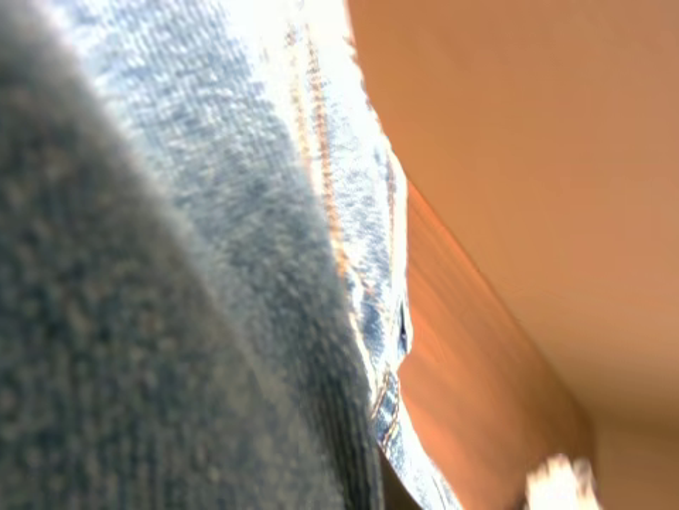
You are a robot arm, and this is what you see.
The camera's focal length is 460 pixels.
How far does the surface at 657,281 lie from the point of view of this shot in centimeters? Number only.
56.8

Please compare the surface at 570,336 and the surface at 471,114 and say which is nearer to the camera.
surface at 471,114

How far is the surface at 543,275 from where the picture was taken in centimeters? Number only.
62.1

